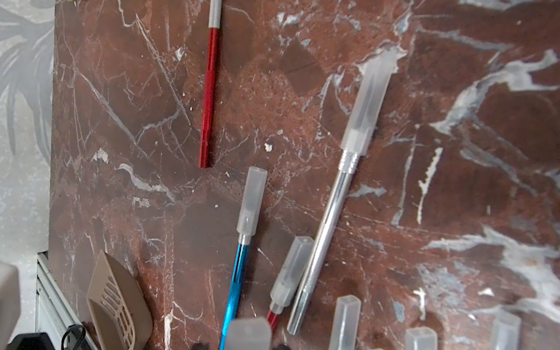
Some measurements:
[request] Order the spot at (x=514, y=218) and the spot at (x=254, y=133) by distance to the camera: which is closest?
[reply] The spot at (x=514, y=218).
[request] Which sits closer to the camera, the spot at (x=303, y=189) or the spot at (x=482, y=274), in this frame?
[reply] The spot at (x=482, y=274).
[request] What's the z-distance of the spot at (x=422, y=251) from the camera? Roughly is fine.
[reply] ~16 cm.
